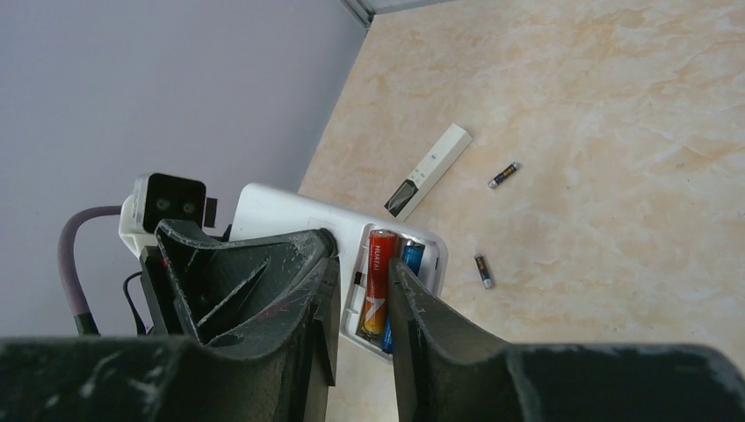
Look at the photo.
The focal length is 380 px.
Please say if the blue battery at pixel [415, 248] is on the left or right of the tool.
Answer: Right.
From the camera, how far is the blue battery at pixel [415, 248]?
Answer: 0.146 meters.
